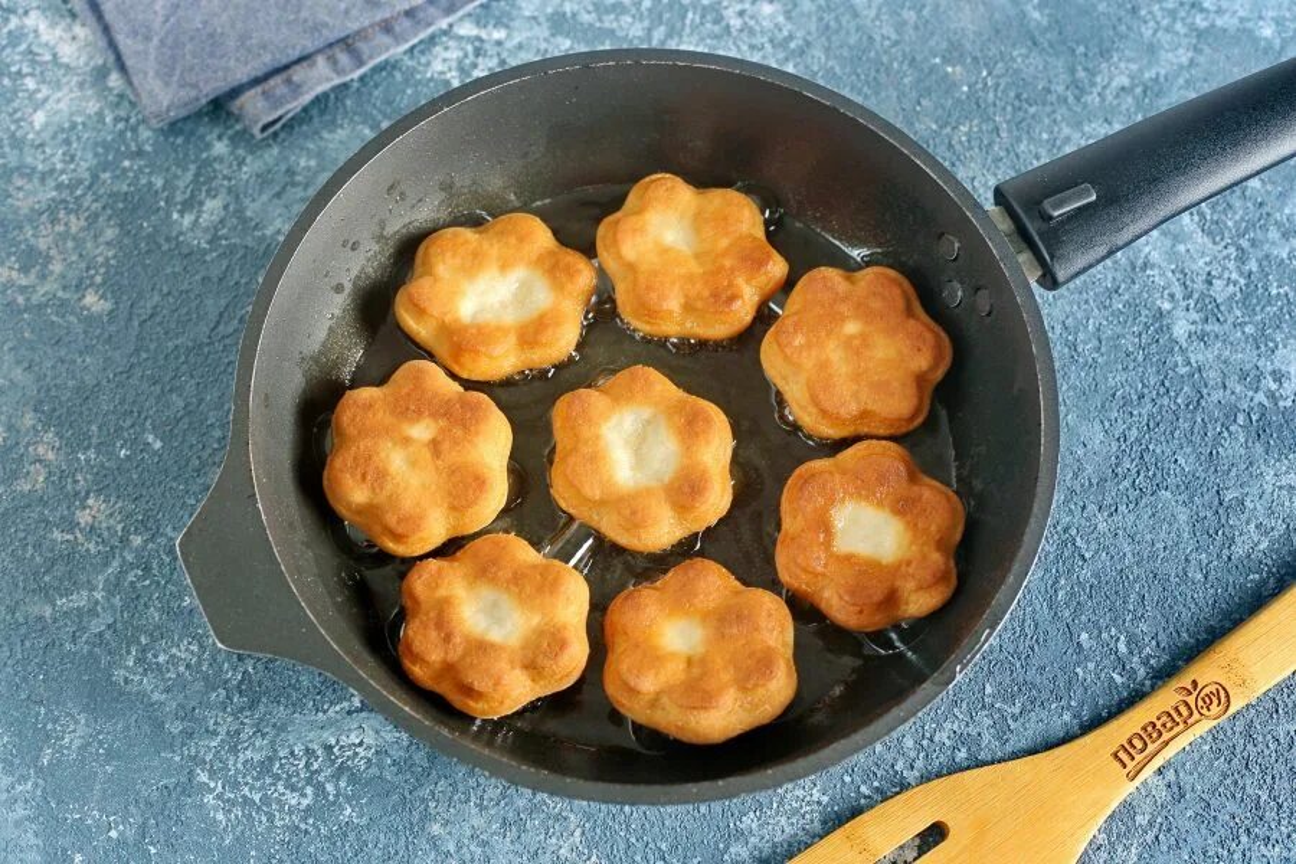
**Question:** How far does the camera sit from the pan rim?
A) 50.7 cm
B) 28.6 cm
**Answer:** A)

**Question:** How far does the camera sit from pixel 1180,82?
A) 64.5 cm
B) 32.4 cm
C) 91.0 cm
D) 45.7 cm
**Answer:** A)

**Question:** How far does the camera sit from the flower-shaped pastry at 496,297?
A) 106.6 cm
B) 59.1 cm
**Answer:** B)

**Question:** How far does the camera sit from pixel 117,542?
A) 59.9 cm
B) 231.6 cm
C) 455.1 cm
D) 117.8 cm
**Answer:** A)

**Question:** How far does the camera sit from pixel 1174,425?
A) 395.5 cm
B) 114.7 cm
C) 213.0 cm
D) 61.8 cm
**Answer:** D)

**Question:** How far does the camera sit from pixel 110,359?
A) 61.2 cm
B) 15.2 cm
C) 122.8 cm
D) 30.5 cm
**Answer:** A)

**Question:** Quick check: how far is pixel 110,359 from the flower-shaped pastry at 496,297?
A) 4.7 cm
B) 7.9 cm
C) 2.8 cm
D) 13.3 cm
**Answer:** D)

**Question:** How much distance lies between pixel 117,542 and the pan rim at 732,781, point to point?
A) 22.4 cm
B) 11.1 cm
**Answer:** A)

